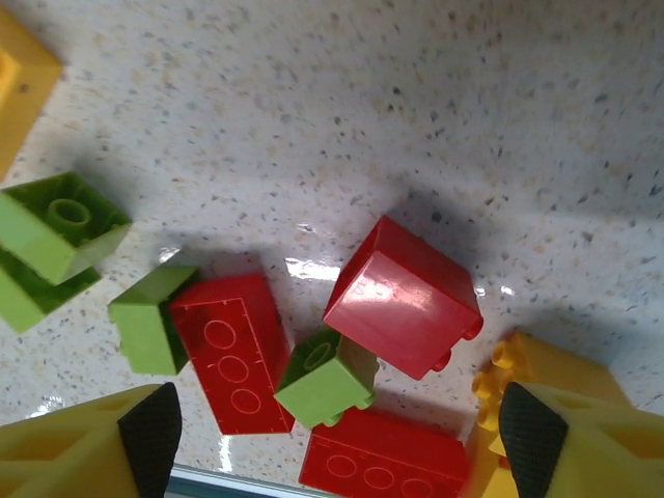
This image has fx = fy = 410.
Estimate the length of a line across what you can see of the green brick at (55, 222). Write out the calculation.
True size ~ 3.8 cm
Edges: (24, 261), (87, 184)
Size in the image = sqrt((87 - 24)**2 + (261 - 184)**2) = 99 px
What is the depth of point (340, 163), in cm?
14.1
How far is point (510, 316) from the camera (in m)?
0.15
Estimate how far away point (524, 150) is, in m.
0.13
